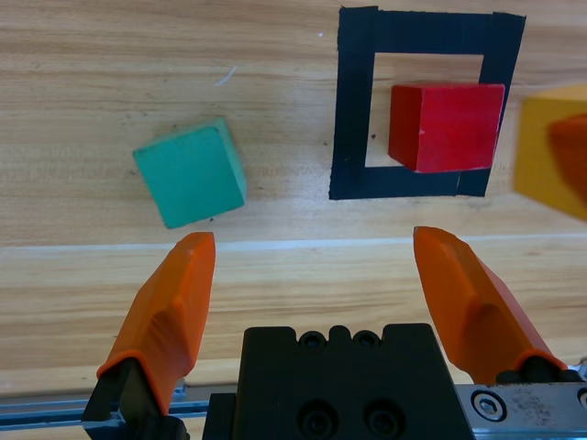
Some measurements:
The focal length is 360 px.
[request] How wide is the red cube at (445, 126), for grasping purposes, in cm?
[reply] Side to side, the width of the red cube at (445, 126) is about 5.3 cm.
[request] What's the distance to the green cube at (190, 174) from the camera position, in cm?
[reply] The green cube at (190, 174) has a depth from the camera of 16.5 cm.
